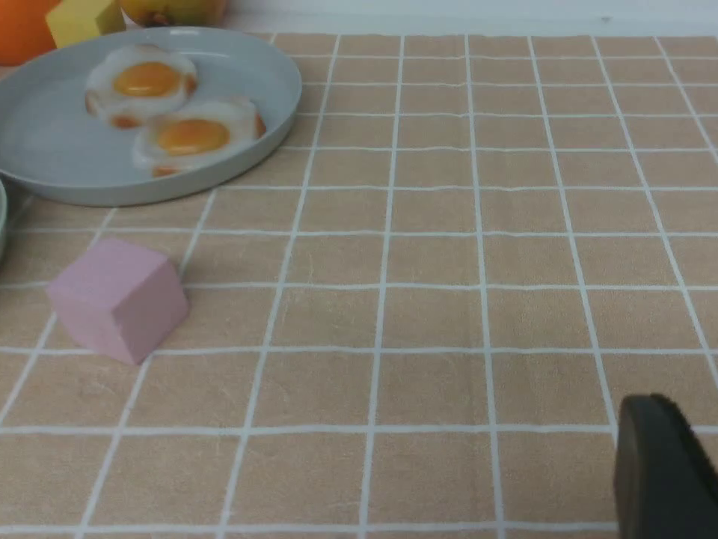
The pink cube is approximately 5cm in width.
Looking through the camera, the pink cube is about 27cm away.
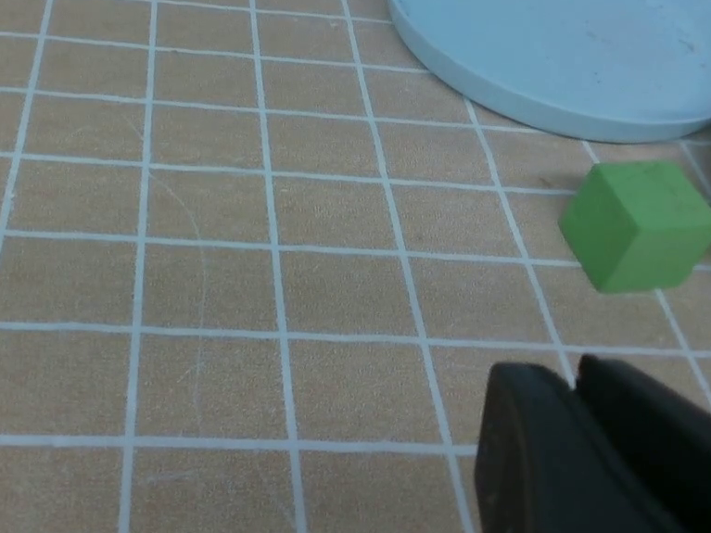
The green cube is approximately 5cm in width.
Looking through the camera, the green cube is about 28cm away.
